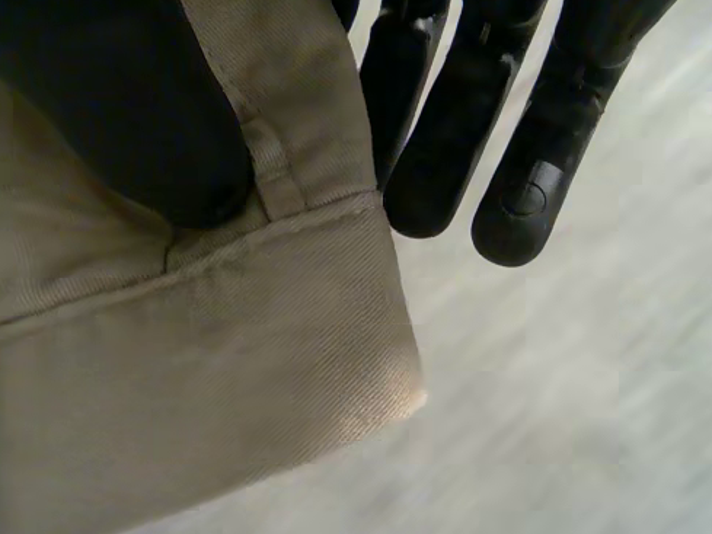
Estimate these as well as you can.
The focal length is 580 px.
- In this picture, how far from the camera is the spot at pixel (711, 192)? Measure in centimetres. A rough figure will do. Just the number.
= 59
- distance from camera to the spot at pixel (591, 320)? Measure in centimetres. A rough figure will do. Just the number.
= 55
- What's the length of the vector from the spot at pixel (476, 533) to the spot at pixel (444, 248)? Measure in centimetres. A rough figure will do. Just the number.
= 26
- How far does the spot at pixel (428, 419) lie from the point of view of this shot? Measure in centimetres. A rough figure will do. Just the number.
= 53
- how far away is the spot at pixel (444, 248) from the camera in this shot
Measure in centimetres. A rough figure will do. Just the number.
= 59
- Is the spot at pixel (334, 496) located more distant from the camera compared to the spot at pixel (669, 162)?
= no
